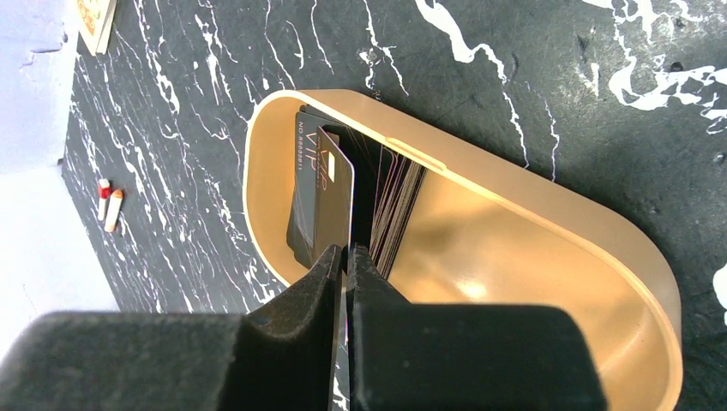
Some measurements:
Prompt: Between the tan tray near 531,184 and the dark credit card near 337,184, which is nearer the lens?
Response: the tan tray

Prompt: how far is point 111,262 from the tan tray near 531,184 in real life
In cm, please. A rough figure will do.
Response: 74 centimeters

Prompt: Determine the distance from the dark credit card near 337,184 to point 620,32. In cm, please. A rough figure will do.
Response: 11 centimeters

